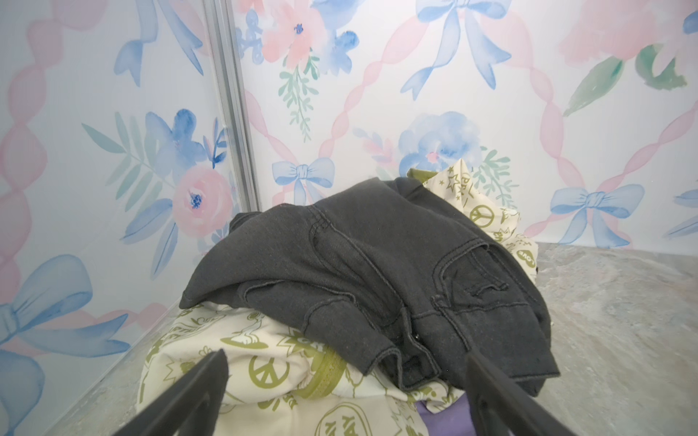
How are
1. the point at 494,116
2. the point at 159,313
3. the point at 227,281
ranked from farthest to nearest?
1. the point at 494,116
2. the point at 159,313
3. the point at 227,281

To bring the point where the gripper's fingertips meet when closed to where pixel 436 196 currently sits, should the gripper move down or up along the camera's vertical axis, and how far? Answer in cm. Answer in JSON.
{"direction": "up", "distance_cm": 8.8}

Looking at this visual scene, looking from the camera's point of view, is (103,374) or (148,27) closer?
(103,374)

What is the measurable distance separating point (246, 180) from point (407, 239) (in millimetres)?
411

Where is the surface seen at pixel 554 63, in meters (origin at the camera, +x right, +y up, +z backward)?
(0.336, 0.239, -0.388)

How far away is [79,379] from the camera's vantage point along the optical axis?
0.270 m

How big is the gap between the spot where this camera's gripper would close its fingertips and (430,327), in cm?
10.8

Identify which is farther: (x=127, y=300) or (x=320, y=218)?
(x=127, y=300)

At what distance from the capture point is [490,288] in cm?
22.2

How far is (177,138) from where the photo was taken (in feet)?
1.239

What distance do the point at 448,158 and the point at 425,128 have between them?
2.78 inches

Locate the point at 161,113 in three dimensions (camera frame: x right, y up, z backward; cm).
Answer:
(-26.0, 14.7, -34.8)

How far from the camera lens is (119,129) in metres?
0.294

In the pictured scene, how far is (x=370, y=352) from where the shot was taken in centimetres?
14.5

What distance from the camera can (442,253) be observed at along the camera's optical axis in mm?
244

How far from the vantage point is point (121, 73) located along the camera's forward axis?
29.1cm

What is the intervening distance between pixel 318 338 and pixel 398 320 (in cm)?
7.0

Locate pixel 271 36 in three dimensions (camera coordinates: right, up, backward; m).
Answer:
(-0.130, 0.316, -0.441)

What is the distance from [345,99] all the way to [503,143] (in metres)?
0.299

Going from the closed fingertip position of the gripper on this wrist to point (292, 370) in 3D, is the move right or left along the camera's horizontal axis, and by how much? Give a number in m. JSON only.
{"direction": "left", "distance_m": 0.036}

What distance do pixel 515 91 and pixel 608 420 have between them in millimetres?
423

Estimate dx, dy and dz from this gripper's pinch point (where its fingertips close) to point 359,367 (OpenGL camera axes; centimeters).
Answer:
(1.0, -3.1, -5.3)

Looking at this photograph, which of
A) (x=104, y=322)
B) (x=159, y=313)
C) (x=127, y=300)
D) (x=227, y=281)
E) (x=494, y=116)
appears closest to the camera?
(x=227, y=281)

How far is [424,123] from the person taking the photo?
455mm

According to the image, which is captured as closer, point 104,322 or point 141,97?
point 104,322

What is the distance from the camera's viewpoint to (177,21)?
0.362 m

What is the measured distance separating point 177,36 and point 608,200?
776mm
